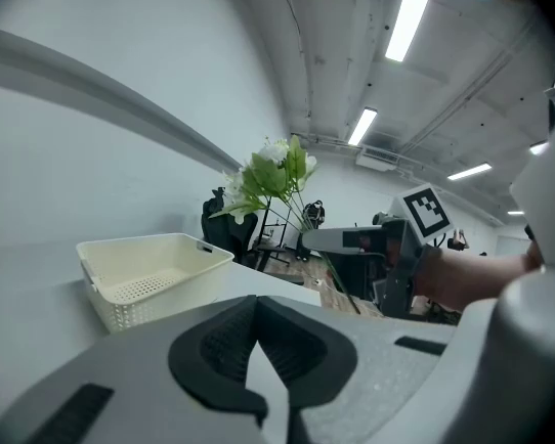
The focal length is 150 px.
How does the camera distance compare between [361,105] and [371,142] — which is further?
[371,142]

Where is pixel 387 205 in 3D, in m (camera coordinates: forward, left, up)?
(4.001, -3.146, 0.481)

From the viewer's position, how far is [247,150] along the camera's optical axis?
68.76 inches

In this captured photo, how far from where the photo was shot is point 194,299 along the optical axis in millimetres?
293

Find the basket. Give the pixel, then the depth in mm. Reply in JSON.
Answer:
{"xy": [152, 276], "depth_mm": 387}

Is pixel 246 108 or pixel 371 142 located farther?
pixel 371 142

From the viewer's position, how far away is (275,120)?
2408 mm

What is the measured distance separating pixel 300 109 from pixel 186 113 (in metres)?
2.646

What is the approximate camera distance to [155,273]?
0.407 m

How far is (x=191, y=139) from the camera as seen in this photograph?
1040mm

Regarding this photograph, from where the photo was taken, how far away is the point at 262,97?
1.714 metres

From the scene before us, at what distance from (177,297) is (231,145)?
149.9cm

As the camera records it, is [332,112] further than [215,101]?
Yes

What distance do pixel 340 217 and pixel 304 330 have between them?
4.498 m

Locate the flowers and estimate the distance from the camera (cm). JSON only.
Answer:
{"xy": [269, 173], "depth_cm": 23.8}

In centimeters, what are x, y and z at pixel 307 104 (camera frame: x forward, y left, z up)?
(240.6, -59.0, 210.3)

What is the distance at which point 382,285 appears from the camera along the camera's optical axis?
0.524 feet

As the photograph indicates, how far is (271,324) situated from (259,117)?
2.261 meters

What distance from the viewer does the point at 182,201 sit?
3.736 feet
